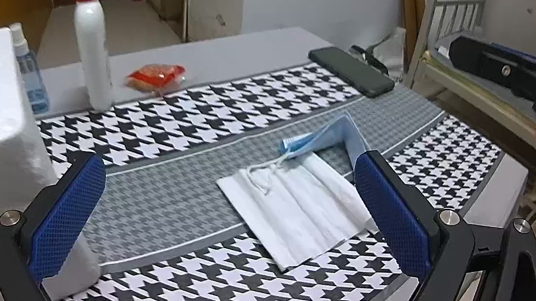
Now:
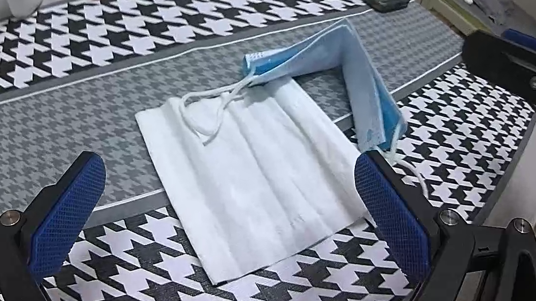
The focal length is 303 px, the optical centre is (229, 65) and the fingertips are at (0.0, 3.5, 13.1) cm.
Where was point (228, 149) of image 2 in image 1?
[279, 197]
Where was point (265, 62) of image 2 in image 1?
[295, 143]
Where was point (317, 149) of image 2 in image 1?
[333, 193]
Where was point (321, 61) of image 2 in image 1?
[331, 139]
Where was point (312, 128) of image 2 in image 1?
[329, 181]
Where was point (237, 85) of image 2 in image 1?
[279, 159]
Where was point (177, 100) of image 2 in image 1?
[244, 170]
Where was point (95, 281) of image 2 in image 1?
[206, 281]
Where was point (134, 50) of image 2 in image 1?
[203, 139]
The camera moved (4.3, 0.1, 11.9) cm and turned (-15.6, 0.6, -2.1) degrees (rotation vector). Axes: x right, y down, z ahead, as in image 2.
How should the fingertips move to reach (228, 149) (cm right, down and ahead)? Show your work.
In image 1: (279, 197)
Lens distortion: too large to triangulate
Depth by eye ≈ 17.9 cm
Right of the camera = (x - centre x) * depth / focal length = (228 - 229) * 17.9 / 303 = -0.1 cm
Down from the camera = (y - centre y) * depth / focal length = (149 - 65) * 17.9 / 303 = 5.0 cm
From the fingertips = (right, down, depth) - fingertips = (-0.1, 5.0, 17.9) - (0.0, 3.5, 13.1) = (-0.1, 1.5, 4.8) cm
Between the fingers? no
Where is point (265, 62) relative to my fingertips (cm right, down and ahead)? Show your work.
In image 1: (295, 143)
Lens distortion: too large to triangulate
Depth by eye ≈ 20.6 cm
Right of the camera = (x - centre x) * depth / focal length = (265 - 229) * 20.6 / 303 = 2.4 cm
Down from the camera = (y - centre y) * depth / focal length = (62 - 65) * 20.6 / 303 = -0.2 cm
From the fingertips = (right, down, depth) - fingertips = (2.4, -0.2, 20.6) - (0.0, 3.5, 13.1) = (2.4, -3.7, 7.5) cm
Between the fingers? no
